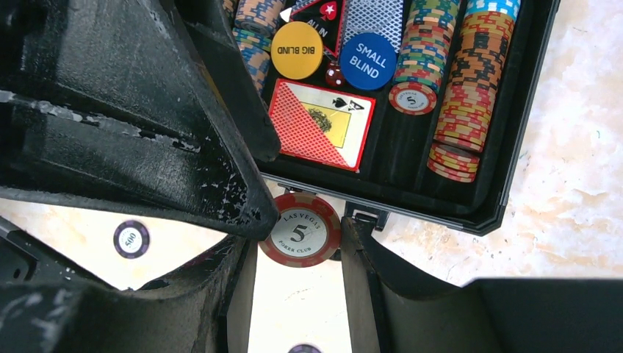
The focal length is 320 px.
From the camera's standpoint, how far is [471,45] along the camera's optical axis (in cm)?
25.2

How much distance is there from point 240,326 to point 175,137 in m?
0.056

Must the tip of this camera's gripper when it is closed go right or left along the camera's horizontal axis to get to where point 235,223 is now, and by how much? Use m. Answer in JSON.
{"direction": "left", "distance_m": 0.020}

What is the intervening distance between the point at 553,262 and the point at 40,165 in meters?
0.360

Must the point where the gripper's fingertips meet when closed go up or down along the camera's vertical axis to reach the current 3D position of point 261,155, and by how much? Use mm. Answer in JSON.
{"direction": "up", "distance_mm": 33}

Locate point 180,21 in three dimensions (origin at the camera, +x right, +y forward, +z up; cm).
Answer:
(-3.2, 7.8, 3.9)

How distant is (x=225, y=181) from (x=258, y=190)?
0.41 inches

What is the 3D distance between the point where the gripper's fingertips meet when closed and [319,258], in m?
0.019

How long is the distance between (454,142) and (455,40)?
9.1 centimetres

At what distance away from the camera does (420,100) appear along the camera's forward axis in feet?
0.880

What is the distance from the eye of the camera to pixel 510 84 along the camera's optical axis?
10.00 inches

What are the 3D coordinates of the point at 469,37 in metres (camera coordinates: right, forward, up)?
(0.127, 0.255, 0.114)

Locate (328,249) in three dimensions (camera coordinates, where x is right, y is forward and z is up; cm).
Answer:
(0.8, 14.9, -3.3)

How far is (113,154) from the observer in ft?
0.280

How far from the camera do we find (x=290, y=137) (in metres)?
0.283

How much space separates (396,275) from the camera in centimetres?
8.0

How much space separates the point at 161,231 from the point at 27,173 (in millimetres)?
270

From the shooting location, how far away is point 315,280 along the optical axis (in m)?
0.308

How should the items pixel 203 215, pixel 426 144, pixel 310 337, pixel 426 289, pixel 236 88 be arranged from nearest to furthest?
pixel 426 289, pixel 203 215, pixel 236 88, pixel 426 144, pixel 310 337

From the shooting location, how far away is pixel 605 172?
10.94 inches

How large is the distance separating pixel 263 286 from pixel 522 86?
28.6 centimetres

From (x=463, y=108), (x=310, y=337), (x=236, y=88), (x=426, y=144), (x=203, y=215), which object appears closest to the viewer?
(x=203, y=215)

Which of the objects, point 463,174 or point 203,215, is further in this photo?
point 463,174

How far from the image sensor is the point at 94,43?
0.074 metres

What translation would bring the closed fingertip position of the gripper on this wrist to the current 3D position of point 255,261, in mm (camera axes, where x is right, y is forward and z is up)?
(-17, -33, -10)

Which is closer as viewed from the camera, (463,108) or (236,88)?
(236,88)

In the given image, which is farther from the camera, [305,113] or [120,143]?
[305,113]
